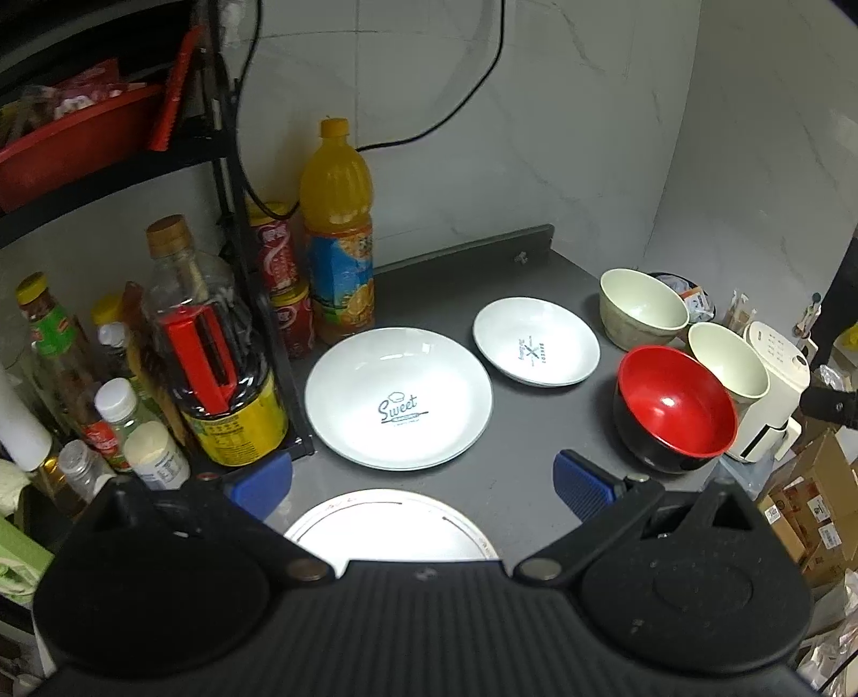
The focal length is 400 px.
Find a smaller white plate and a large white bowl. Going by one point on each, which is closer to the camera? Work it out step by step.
Smaller white plate: pixel (540, 345), depth ≈ 53.7 cm
Large white bowl: pixel (638, 325), depth ≈ 48.5 cm
Comparison: 48.5 < 53.7
Answer: large white bowl
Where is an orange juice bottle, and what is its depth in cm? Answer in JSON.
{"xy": [335, 194], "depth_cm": 38.0}
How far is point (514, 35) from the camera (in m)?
0.429
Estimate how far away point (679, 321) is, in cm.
51.6
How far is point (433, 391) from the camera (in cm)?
46.4
